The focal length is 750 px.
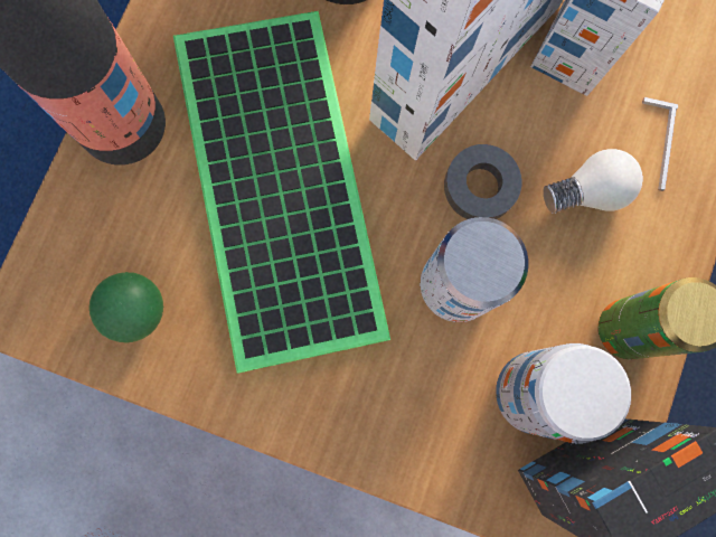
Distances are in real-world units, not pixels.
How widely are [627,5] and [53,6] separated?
38.7 cm

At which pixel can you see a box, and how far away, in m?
(638, 480), 0.445 m

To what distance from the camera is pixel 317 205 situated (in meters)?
0.643

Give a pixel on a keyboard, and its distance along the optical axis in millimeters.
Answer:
(280, 191), 647 millimeters

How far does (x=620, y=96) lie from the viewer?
68.5cm

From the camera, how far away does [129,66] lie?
1.811 ft

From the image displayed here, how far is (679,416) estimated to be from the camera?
846 mm

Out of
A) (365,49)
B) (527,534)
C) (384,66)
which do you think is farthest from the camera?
(365,49)

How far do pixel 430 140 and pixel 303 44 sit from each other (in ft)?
0.464

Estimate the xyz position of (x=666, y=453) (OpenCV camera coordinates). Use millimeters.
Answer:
(190, 114, 457)

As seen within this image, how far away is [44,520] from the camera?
137.3 cm

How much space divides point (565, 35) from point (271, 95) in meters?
0.253

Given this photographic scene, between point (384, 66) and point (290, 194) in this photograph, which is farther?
point (290, 194)

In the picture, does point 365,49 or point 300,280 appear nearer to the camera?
point 300,280

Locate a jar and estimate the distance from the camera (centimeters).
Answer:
(564, 393), 50.6 centimeters

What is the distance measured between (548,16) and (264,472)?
100.0 cm

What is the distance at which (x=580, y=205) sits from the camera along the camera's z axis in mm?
644

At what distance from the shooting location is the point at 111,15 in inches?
55.93

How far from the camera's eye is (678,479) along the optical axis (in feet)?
1.462

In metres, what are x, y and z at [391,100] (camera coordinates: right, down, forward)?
(0.026, -0.133, 0.594)
